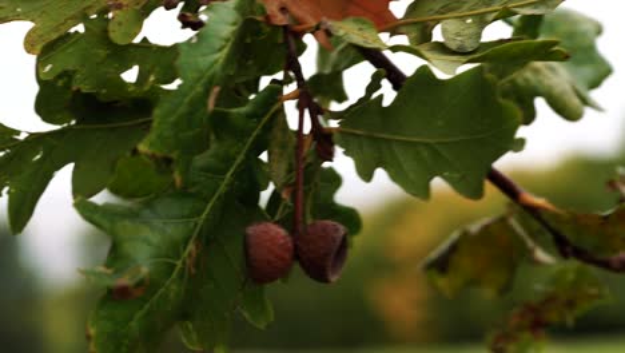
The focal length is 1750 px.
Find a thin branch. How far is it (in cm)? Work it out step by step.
Pixel: (301, 135)
Edges: (285, 26), (301, 231)
Size in the image = √((301 - 285)² + (231 - 26)²) = 206 px
True size ≈ 6.3 cm
Depth = focal length · true size / size in the image = 1750 · 6.3 / 206 = 53.5 cm
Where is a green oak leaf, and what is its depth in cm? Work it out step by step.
Pixel: (433, 133)
Edges: (342, 146), (520, 119)
Size in the image = √((520 - 342)² + (146 - 119)²) = 180 px
True size ≈ 5.6 cm
Depth = focal length · true size / size in the image = 1750 · 5.6 / 180 = 54.4 cm
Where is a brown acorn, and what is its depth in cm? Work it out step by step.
Pixel: (322, 250)
Edges: (321, 281), (323, 221)
Size in the image = √((323 - 321)² + (281 - 221)²) = 60 px
True size ≈ 1.8 cm
Depth = focal length · true size / size in the image = 1750 · 1.8 / 60 = 52.5 cm
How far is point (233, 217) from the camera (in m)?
0.55
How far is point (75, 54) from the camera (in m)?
0.55
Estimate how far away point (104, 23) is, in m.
0.56
